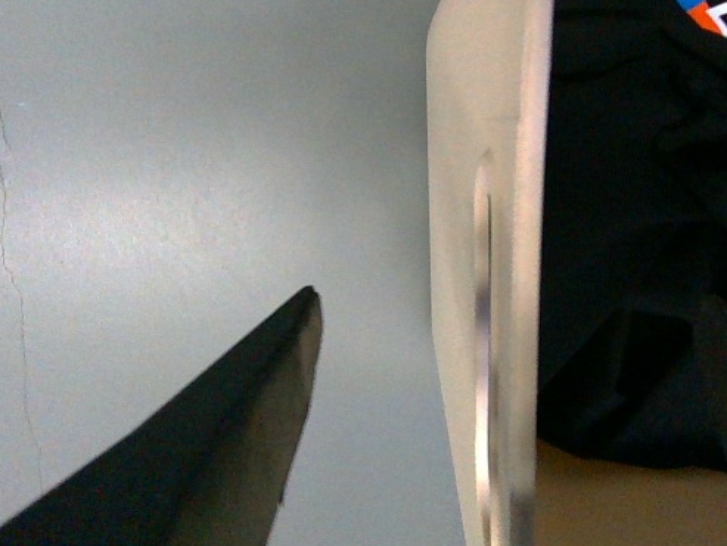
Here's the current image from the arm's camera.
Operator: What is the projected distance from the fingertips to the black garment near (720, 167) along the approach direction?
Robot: 0.156 m
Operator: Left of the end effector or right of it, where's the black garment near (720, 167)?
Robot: right
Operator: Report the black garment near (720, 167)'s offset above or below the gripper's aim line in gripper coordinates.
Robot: 0.051 m down
